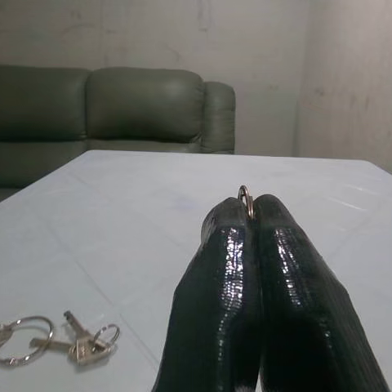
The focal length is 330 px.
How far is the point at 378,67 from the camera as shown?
935mm

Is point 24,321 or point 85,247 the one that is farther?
point 85,247

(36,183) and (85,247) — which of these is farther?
(36,183)

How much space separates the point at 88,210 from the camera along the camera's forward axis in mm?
495

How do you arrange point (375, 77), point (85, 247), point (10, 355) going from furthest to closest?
point (375, 77)
point (85, 247)
point (10, 355)

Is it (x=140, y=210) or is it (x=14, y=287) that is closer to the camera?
(x=14, y=287)

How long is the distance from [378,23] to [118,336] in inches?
43.45

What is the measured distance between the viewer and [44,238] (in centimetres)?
41.1

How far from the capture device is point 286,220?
7.9 centimetres

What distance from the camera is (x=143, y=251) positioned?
386 mm

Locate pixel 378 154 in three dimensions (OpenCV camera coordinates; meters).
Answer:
(0.530, -0.119, 0.923)

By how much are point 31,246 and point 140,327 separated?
0.642ft

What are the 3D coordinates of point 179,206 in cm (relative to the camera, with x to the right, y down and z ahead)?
(-2.6, 1.8, 52.3)

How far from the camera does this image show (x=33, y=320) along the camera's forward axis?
27.4 cm

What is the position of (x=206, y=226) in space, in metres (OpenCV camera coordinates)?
(0.003, 0.008, 0.084)

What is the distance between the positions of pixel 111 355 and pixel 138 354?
0.019 metres

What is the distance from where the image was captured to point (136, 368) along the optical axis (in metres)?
0.233

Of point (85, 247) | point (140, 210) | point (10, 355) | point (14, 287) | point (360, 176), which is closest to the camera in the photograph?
point (10, 355)

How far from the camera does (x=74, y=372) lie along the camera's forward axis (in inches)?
9.04

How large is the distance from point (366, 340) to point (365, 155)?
3.483 feet

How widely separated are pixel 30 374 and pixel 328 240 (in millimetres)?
352

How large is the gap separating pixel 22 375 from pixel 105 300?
0.085m

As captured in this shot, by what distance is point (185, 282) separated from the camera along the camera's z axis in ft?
0.216
